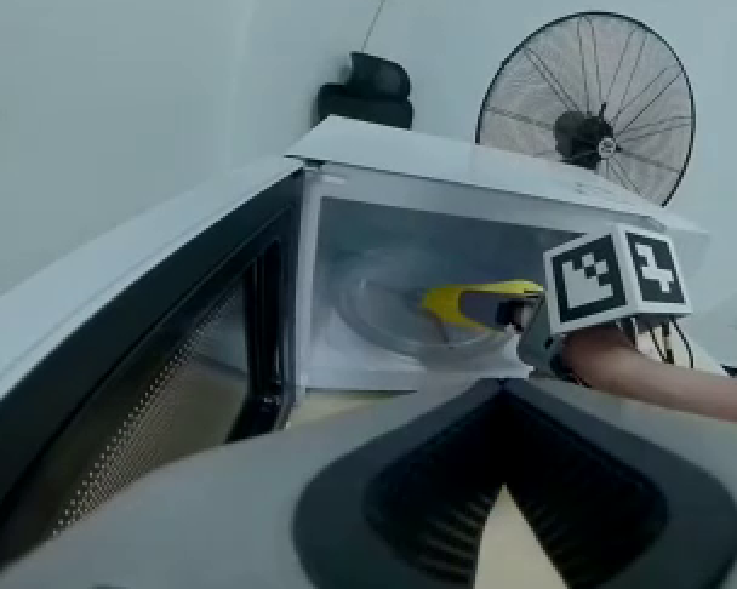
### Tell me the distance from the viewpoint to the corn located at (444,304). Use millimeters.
403 mm

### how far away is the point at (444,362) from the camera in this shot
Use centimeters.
41.5 cm

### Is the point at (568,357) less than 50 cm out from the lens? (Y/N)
Y

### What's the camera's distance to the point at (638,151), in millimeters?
824 mm

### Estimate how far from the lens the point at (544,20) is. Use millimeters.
1119 mm

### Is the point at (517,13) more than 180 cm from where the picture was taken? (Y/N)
N

